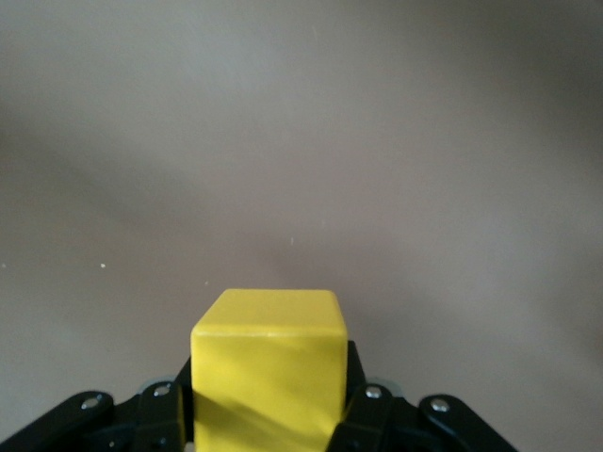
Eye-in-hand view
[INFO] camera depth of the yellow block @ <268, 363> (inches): 4.6
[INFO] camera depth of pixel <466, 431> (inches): 3.7
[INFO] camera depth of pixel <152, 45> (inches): 12.5
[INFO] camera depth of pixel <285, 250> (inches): 13.7
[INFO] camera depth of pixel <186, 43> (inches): 12.5
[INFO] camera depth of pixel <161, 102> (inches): 12.8
